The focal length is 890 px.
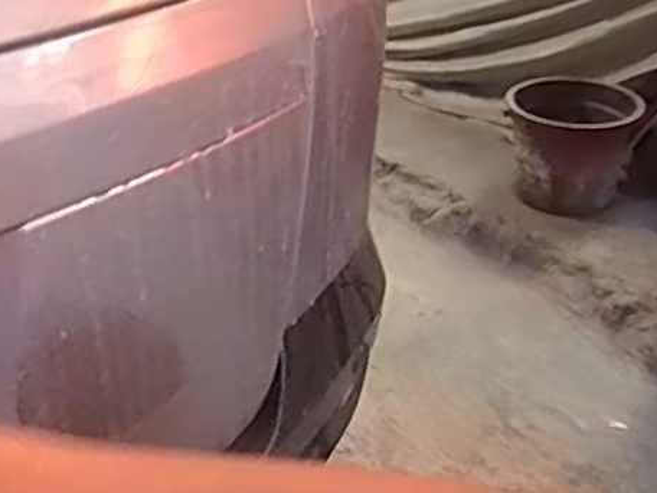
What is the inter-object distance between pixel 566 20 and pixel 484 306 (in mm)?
753

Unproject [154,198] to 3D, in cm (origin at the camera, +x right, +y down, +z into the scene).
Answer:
(-8.6, -2.4, 43.6)

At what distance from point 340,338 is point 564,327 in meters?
0.931

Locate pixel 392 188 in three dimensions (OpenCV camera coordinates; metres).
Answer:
(0.140, -0.128, 1.938)

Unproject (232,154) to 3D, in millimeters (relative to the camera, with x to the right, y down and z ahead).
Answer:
(-51, -49, 473)

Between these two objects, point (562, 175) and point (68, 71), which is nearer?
point (68, 71)

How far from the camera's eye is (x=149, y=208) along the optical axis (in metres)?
0.435

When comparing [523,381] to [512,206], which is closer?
[523,381]

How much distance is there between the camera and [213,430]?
1.786 ft

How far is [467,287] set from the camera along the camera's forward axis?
5.518ft

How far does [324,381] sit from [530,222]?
3.919 ft

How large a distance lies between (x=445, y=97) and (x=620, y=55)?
1.507 feet

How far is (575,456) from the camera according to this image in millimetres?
1299

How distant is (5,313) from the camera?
0.400 m

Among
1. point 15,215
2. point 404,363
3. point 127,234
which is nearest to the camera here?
point 15,215

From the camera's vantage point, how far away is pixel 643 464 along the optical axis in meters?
1.284

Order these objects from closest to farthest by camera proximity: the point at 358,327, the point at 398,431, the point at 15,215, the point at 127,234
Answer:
the point at 15,215 < the point at 127,234 < the point at 358,327 < the point at 398,431

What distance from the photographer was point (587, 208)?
174.9cm

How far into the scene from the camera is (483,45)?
6.993 feet

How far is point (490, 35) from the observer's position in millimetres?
2117

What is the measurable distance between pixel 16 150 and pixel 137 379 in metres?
0.153

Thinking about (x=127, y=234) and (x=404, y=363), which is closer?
(x=127, y=234)

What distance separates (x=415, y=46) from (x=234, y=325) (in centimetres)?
184.2
